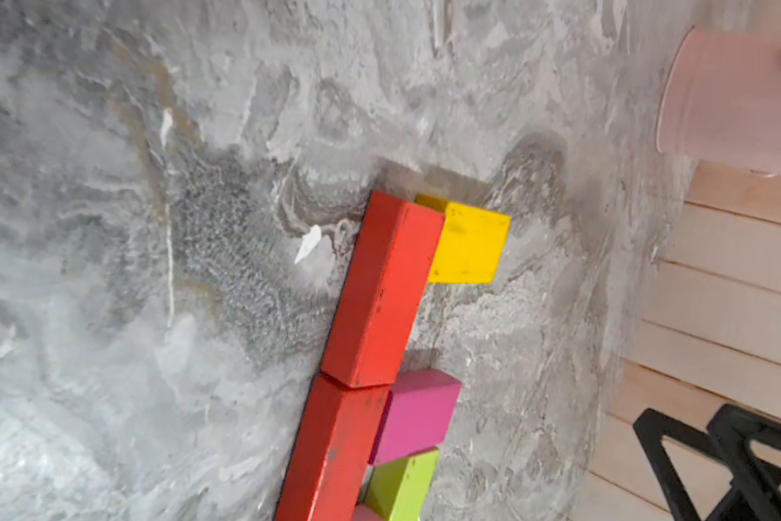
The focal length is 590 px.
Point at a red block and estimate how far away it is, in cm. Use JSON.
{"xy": [397, 243], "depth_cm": 18.6}
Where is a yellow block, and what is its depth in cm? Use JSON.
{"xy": [472, 236], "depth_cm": 22.9}
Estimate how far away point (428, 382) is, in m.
0.242
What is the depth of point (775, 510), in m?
0.239
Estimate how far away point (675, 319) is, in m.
0.669
